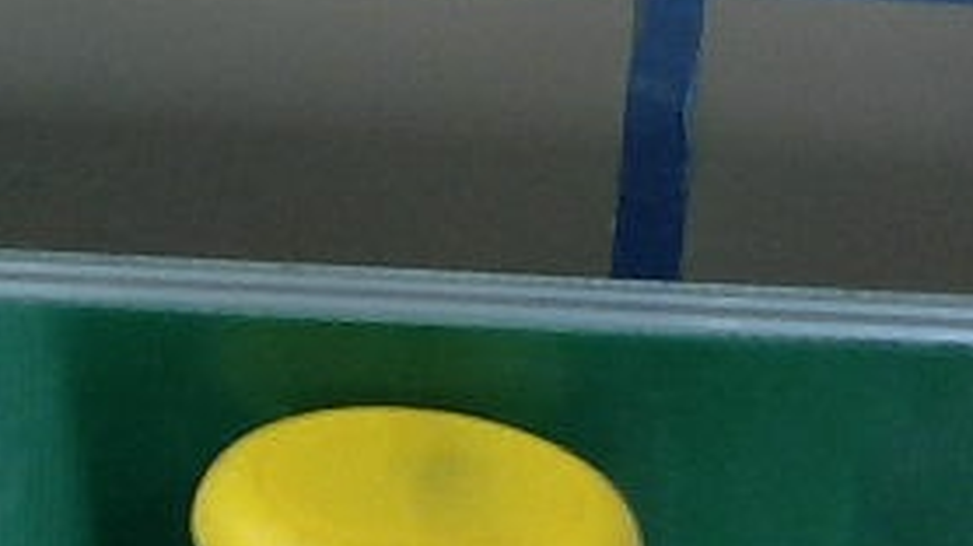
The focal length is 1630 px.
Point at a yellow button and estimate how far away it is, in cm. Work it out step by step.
Location: (421, 540)
Opposite edges: (197, 542), (638, 542)
Apparent span = 638 - 197 = 441 px
Physical span: about 4.1 cm
Depth = focal length * physical span / apparent span = 1630 * 4.1 / 441 = 15.2 cm
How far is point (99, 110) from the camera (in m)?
0.233
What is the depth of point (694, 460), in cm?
16.7
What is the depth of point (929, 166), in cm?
23.4
